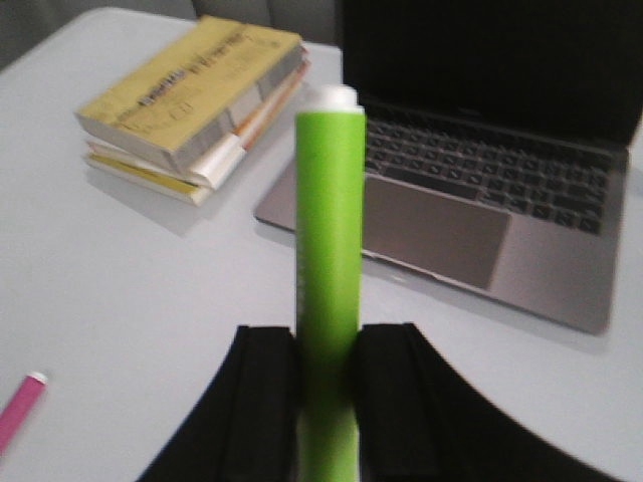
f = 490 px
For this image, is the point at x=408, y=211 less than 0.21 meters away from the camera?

nope

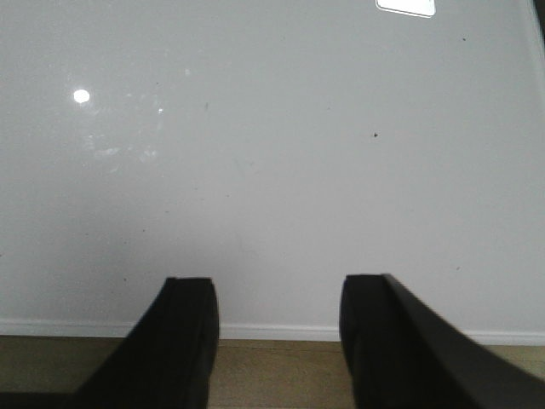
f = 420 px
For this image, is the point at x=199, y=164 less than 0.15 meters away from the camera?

nope

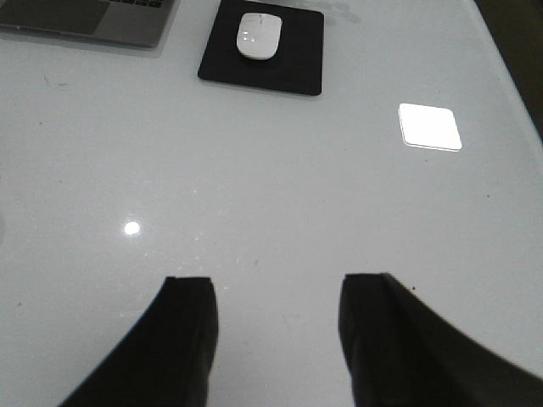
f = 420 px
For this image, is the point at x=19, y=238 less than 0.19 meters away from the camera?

nope

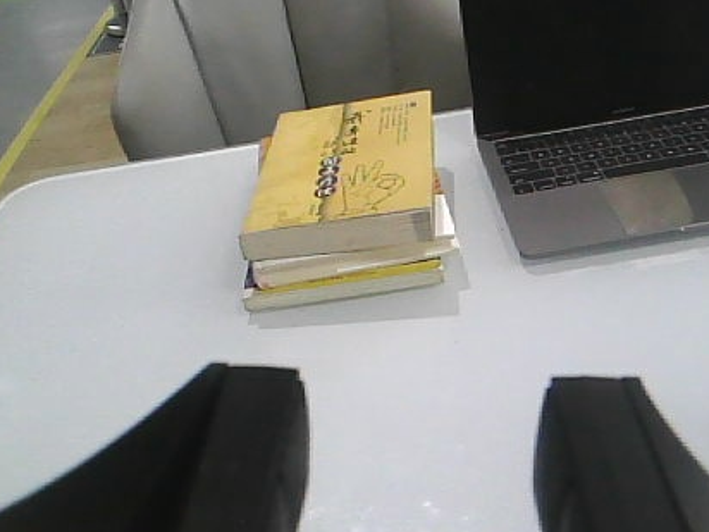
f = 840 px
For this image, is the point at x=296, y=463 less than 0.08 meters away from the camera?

nope

